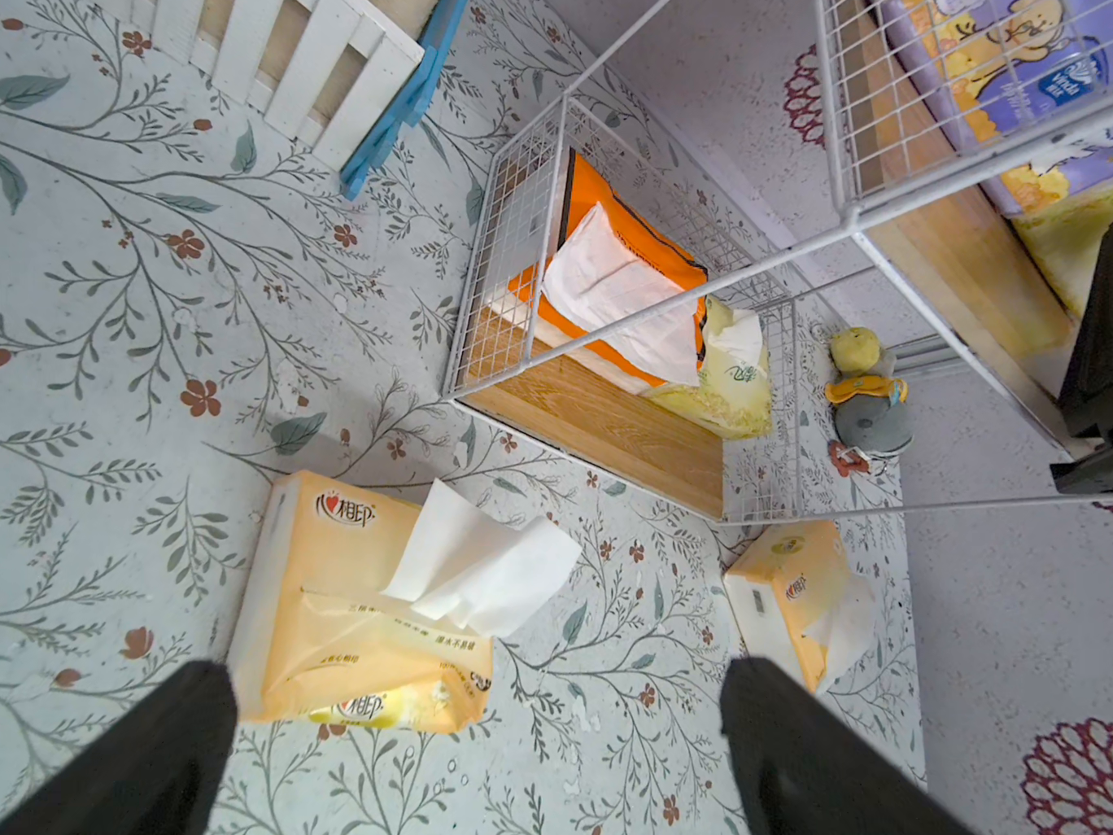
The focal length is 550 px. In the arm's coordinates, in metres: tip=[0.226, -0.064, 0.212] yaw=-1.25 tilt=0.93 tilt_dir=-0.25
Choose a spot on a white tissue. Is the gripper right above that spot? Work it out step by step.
White tissue: at (477, 574)
Where the gripper would land: (245, 601)
Error right in the image ≈ 0.082 m
Error up in the image ≈ 0.010 m
Image right, in the arm's axes = (cos(yaw), sin(yaw)) = (cos(-1.25), sin(-1.25)) = (0.315, -0.949)
Image up, in the arm's axes = (-sin(yaw), cos(yaw)) = (0.949, 0.315)
Move = error right × image right + error up × image up = 0.082 × (0.315, -0.949) + 0.010 × (0.949, 0.315) = (0.035, -0.075) m
Target = tip + move = (0.226, -0.064) + (0.035, -0.075) = (0.261, -0.139) m
Length of the move = √(0.035² + (-0.075)²) = 0.083 m
Lined up (within 0.02 m)? 0.083 ≥ 0.02, so no
